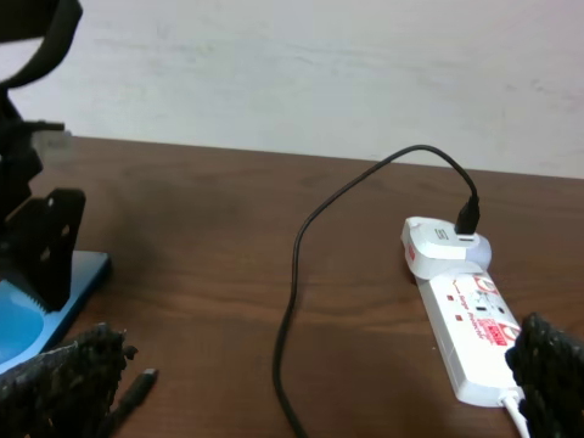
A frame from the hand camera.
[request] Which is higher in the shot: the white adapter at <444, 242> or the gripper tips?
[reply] the white adapter at <444, 242>
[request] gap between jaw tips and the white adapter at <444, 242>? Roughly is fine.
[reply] 28 cm
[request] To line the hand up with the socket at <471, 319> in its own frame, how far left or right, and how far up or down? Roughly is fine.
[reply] right: 12 cm, down: 13 cm
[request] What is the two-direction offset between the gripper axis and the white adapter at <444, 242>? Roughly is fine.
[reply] right: 12 cm, down: 10 cm
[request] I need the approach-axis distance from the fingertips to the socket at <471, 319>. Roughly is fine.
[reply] 17 cm
